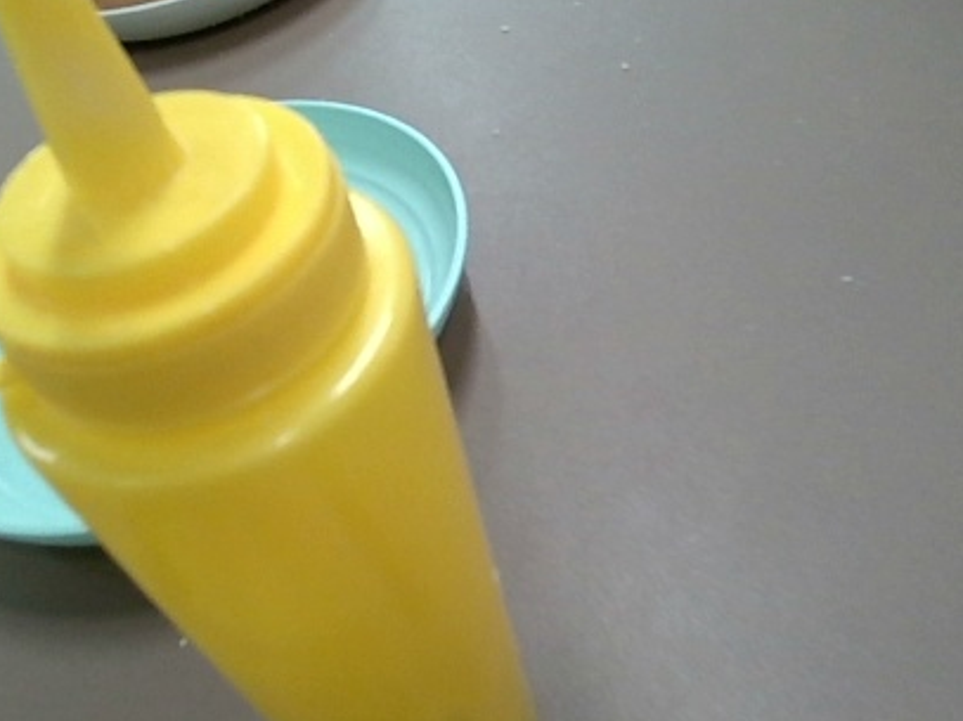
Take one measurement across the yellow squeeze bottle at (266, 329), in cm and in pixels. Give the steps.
True size ≈ 4.3 cm
Edges: (4, 401), (417, 289)
Size in the image = √((417 - 4)² + (401 - 289)²) = 428 px
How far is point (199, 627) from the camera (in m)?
0.107
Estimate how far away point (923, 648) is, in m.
0.193
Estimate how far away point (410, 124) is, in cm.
37.1
